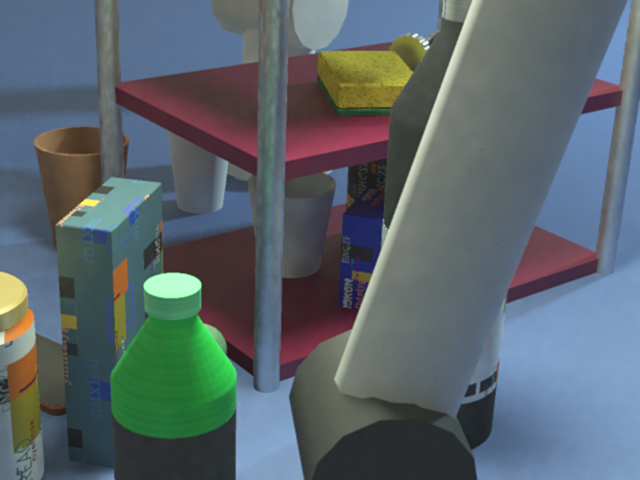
In the real scene, the sponge at 361,81 and the box at 103,301 are separated by 30 cm, point to point.
Relative to the camera, the surface at 354,39 sits at a depth of 193 cm.
In the real scene, the cup at 197,176 and the bottle at 173,393 are separated by 59 cm, point to point.
In the depth comparison of the cup at 197,176 and the bottle at 173,393, the closer one is the bottle.
The surface at 407,139 and the surface at 532,50 sit about 28 cm from each other.
Along the camera's viewing axis, the box at 103,301 is 72 cm out.
Checking the sponge at 361,81 against the surface at 407,139, the one with less depth is the surface at 407,139.
Checking the surface at 240,250 against the surface at 430,86, the one with less depth is the surface at 430,86.
